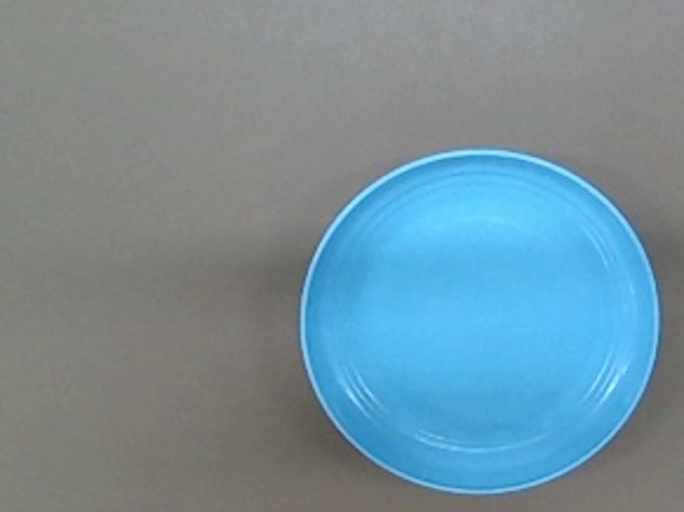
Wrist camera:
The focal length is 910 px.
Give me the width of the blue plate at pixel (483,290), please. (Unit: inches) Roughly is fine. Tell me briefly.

8 inches

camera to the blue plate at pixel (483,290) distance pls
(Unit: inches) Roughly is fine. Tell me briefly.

About 20 inches.

